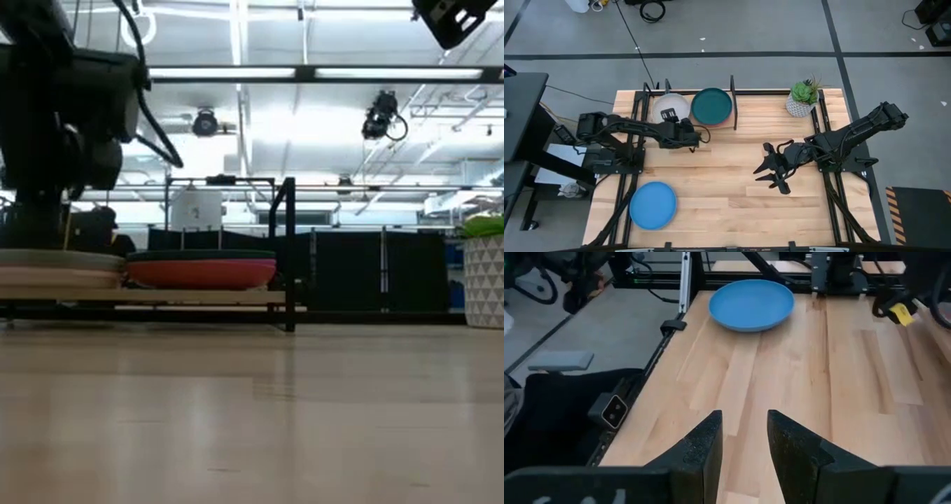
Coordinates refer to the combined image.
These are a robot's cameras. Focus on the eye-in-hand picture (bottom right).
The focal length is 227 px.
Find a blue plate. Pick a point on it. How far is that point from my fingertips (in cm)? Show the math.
Where the fingertips would meet: pixel (747, 418), depth ≈ 10.9 cm
Blue plate: pixel (752, 305), depth ≈ 54.0 cm
Ahead = object depth − fingertip depth = 54.0 − 10.9 = 43.1 cm
Right of the fingertips ≈ 5.3 cm
Down from the fingertips ≈ -19.7 cm
Straight-line distance = √(ahead² + right² + down²) = √(43.1² + 5.3² + (-19.7)²) = 47.7 cm
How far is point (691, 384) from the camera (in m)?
0.42
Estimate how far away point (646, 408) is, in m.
0.39
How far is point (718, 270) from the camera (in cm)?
66.6
